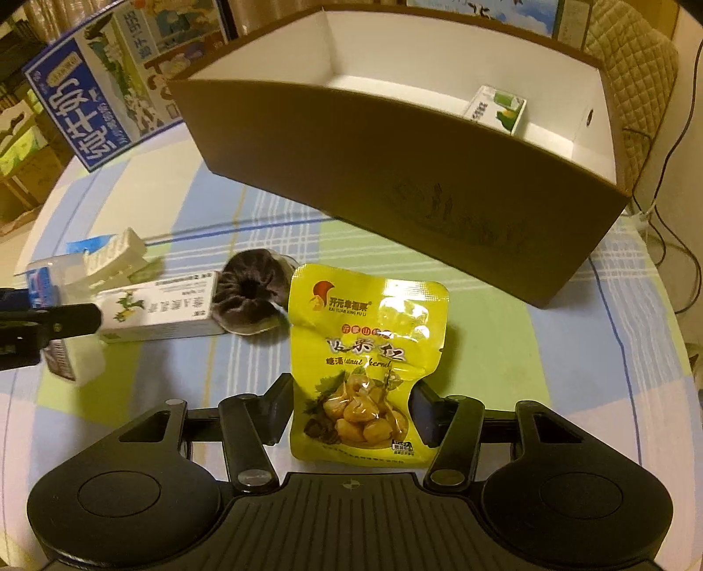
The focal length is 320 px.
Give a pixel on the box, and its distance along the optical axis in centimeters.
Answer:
[396,185], 19.2 centimeters

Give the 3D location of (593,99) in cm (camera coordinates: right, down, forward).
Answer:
(24.2, -20.4, 21.2)

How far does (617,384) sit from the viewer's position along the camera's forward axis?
0.173 metres

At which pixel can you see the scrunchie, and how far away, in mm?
(248, 299), 201 mm

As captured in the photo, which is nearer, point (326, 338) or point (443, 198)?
point (326, 338)

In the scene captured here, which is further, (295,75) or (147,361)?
(295,75)

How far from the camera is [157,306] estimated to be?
0.211 m

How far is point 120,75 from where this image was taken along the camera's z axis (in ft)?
0.888

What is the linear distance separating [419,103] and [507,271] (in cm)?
25.7

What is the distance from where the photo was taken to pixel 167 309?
0.209m

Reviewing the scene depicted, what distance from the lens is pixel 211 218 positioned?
0.923 ft

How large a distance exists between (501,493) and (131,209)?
40.8 centimetres

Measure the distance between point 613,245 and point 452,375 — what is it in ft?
0.666

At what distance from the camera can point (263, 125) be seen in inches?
8.02

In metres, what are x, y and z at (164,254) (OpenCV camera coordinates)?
(-0.174, -0.047, 0.269)

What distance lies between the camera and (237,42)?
0.242 meters

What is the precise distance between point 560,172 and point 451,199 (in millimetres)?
69

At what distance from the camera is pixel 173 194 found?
30.6 cm

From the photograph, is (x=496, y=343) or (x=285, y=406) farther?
(x=496, y=343)
